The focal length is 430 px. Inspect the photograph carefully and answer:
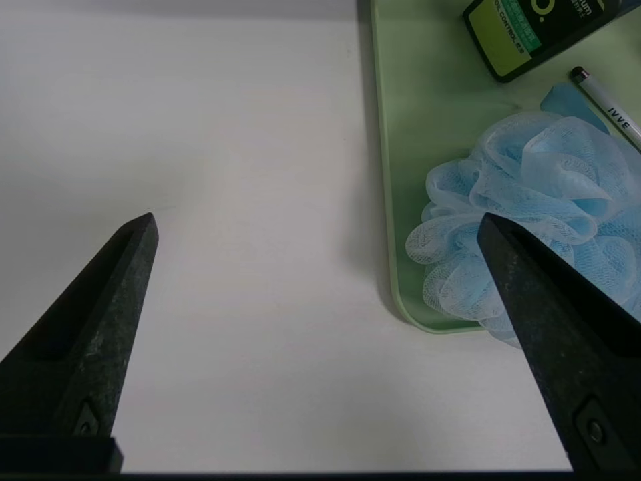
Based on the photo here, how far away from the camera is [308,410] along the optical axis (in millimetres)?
290

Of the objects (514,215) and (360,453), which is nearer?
(514,215)

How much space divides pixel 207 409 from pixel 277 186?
15.4cm

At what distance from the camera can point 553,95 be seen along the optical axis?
329 millimetres

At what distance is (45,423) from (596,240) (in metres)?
0.249

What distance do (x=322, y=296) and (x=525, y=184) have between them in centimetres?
14.1

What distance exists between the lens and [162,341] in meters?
0.268

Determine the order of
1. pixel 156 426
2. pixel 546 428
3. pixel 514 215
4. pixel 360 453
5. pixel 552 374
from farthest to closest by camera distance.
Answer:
pixel 546 428 > pixel 360 453 > pixel 156 426 > pixel 514 215 > pixel 552 374

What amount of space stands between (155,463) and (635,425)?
0.270 meters

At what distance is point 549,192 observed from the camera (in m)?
0.218

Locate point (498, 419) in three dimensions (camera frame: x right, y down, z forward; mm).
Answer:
(128, 130, 326)

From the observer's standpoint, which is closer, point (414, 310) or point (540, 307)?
point (540, 307)

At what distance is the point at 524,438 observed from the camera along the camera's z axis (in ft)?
1.086

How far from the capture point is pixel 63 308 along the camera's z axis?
0.080m

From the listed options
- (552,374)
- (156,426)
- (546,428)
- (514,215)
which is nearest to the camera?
(552,374)

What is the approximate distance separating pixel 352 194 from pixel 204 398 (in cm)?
16.9

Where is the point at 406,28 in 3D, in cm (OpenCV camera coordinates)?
(6.2, -15.6, 32.1)

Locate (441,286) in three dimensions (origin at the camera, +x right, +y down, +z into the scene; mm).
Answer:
(67, 26, 250)

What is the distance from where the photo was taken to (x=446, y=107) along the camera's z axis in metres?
0.327

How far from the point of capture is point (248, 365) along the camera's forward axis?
28.2 cm

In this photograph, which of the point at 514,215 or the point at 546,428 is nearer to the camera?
the point at 514,215

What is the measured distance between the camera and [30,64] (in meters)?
0.255

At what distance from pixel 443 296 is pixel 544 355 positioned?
0.150m
